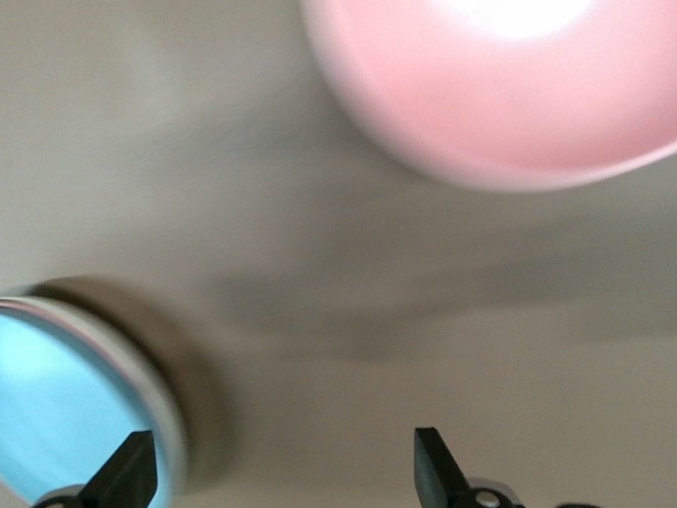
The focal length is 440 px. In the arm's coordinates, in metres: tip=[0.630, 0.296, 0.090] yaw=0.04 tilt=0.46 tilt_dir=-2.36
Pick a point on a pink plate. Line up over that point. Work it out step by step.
Pink plate: at (509, 96)
Spot straight below the gripper: (352, 317)
Gap right in the image ≈ 0.063 m
Gap up in the image ≈ 0.116 m
Image right, in the arm's axes = (cos(yaw), sin(yaw)) = (cos(0.04), sin(0.04)) = (0.999, 0.040)
Image up, in the arm's axes = (-sin(yaw), cos(yaw)) = (-0.040, 0.999)
Move = gap right × image right + gap up × image up = 0.063 × (0.999, 0.040) + 0.116 × (-0.040, 0.999) = (0.058, 0.118) m
Target = tip + move = (0.630, 0.296) + (0.058, 0.118) = (0.688, 0.414) m
Length of the move = √(0.058² + 0.118²) = 0.131 m
Already lined up (within 0.02 m)? 0.131 ≥ 0.02, so no
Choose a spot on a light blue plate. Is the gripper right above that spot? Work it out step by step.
Light blue plate: at (42, 409)
Spot straight below the gripper: (352, 317)
Gap right in the image ≈ -0.229 m
Gap up in the image ≈ -0.102 m
Image right, in the arm's axes = (cos(yaw), sin(yaw)) = (cos(0.04), sin(0.04)) = (0.999, 0.040)
Image up, in the arm's axes = (-sin(yaw), cos(yaw)) = (-0.040, 0.999)
Move = gap right × image right + gap up × image up = -0.229 × (0.999, 0.040) + (-0.102) × (-0.040, 0.999) = (-0.225, -0.111) m
Target = tip + move = (0.630, 0.296) + (-0.225, -0.111) = (0.405, 0.185) m
Length of the move = √((-0.225)² + (-0.111)²) = 0.251 m
Lined up (within 0.02 m)? 0.251 ≥ 0.02, so no
